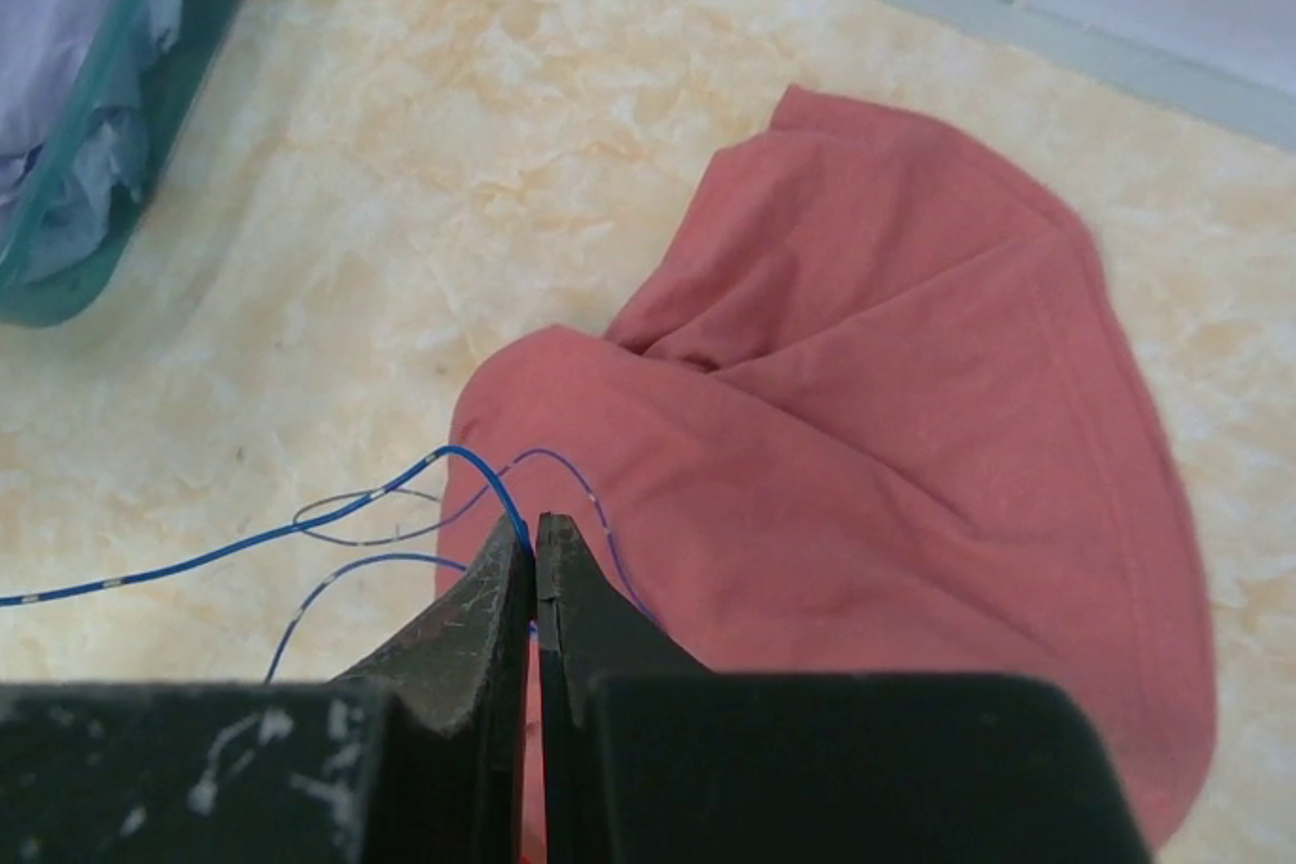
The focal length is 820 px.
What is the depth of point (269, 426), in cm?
43.8
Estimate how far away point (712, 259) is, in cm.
35.1
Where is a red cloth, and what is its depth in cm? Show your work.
Pixel: (848, 418)
Edges: (672, 245), (1213, 729)
Span in pixels = sqrt((1213 - 672)^2 + (729 - 245)^2) = 726 px
True span: about 27.3 cm
Distance from the camera = focal length * true span / span in pixels = 820 * 27.3 / 726 = 30.8 cm
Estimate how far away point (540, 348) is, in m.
0.340
